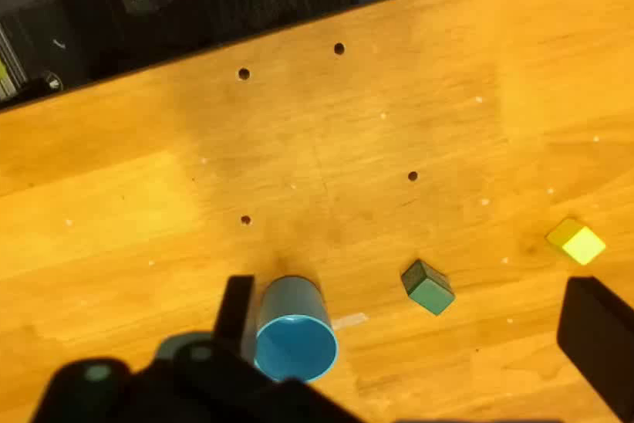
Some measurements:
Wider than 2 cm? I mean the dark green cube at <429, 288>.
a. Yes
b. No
a
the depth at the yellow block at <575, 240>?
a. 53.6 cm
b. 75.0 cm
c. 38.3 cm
a
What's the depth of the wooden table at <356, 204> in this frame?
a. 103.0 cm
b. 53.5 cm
b
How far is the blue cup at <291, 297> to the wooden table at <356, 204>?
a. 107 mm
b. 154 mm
a
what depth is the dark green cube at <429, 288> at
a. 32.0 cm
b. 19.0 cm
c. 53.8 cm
c
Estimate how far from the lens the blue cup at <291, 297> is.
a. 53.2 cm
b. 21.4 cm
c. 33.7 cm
a
